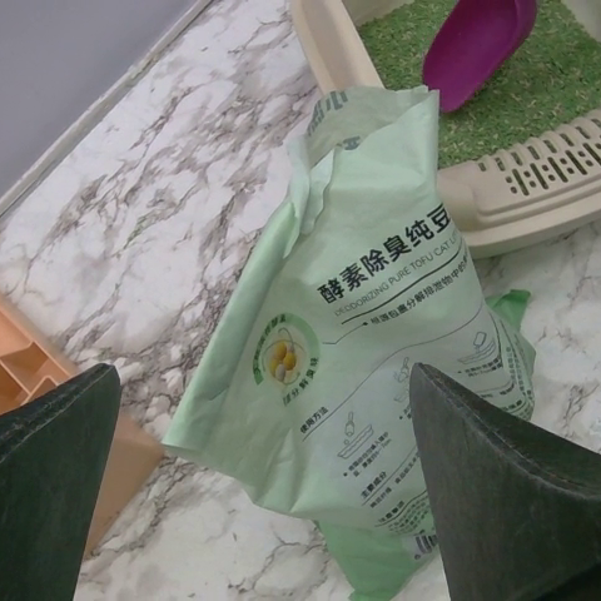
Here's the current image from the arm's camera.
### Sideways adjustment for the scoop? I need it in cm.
16.2 to the right

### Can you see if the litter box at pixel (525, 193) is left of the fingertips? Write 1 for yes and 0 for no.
0

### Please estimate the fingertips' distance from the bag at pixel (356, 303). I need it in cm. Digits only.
13.6

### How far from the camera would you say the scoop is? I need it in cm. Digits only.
41.7

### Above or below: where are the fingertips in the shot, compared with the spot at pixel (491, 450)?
above

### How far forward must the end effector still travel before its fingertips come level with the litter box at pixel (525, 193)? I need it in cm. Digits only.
22.0

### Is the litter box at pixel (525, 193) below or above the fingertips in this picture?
above

